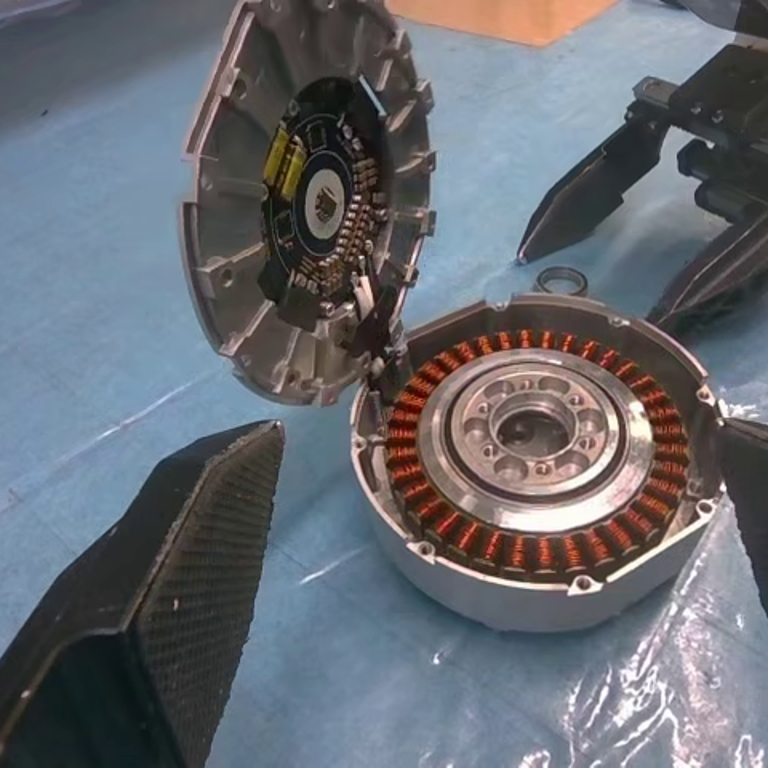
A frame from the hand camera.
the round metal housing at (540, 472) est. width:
3.4 inches.
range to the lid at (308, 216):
5.7 inches.
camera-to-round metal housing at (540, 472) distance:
6.1 inches.
